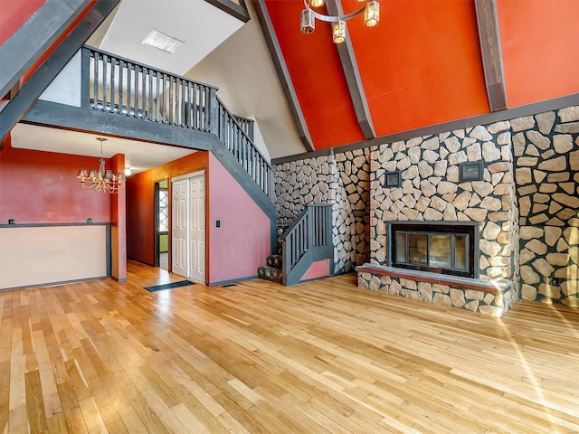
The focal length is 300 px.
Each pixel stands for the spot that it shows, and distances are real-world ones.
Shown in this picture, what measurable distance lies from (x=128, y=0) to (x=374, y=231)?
16.8 feet

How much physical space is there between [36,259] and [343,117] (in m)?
6.16

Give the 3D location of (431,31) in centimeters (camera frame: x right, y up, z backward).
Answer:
(188, 245, -401)

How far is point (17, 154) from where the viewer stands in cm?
542

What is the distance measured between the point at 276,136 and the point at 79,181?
13.6 ft

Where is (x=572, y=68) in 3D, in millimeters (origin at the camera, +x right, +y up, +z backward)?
(3221, 1695, -3461)

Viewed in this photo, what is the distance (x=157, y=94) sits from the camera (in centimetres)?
476

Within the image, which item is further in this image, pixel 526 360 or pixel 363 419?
pixel 526 360

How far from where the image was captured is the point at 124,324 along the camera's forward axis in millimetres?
3539

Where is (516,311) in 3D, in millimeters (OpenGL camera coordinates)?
(2926, -1220, -3922)

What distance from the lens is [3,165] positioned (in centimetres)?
530

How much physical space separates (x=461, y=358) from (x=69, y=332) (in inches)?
156

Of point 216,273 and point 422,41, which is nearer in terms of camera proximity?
point 422,41

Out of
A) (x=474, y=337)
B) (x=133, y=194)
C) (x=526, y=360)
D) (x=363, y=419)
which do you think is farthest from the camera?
(x=133, y=194)

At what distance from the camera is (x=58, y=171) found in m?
5.80

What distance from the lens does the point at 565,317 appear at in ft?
12.0

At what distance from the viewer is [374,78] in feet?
15.7

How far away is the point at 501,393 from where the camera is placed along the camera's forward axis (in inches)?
83.8

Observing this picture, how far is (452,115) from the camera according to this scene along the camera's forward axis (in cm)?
443

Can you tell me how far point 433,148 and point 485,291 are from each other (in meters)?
2.17

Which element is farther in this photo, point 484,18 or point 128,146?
point 128,146

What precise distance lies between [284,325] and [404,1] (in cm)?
443

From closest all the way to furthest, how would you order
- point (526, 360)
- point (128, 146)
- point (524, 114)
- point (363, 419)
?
point (363, 419) < point (526, 360) < point (524, 114) < point (128, 146)
